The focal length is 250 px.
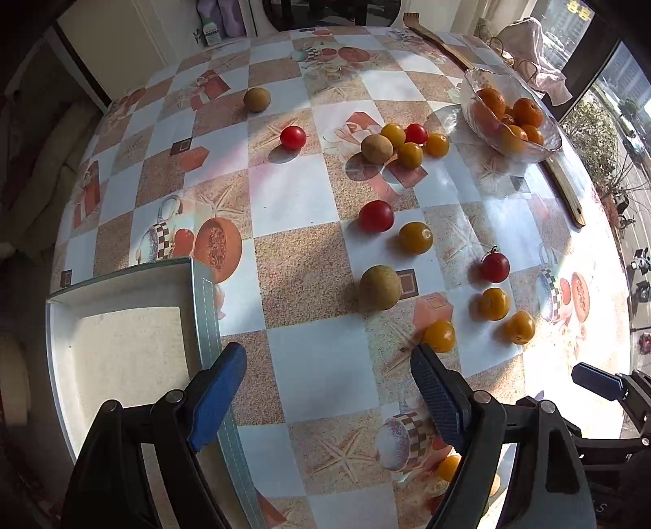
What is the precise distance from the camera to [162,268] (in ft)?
0.48

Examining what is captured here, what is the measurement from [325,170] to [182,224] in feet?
0.42

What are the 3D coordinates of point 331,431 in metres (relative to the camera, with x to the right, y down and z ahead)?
(0.003, 0.104, 0.147)

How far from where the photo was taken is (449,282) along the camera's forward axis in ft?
0.55

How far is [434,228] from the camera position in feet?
0.58

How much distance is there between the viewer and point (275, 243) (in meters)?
0.18

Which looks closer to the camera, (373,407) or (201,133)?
(373,407)

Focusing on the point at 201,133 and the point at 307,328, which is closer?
the point at 307,328

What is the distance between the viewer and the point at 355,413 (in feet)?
0.49

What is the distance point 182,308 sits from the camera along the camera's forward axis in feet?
0.54

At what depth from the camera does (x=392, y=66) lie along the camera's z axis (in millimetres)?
227

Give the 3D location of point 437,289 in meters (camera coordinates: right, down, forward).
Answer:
(0.078, 0.008, 0.167)

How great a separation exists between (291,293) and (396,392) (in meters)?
0.10

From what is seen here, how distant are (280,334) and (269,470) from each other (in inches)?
4.13

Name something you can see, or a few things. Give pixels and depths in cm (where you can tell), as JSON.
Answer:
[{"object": "white tray", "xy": [122, 346], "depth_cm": 15.6}, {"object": "glass bowl", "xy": [472, 94]}, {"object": "yellow tomato", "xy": [438, 336], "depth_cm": 14.4}, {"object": "stemmed red tomato", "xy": [495, 267], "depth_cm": 15.2}, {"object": "long wooden stick", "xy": [569, 195]}, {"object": "brown round fruit", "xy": [380, 287], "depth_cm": 14.5}]

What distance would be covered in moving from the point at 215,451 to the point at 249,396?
5.7 cm

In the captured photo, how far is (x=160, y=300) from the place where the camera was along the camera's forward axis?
0.541 feet
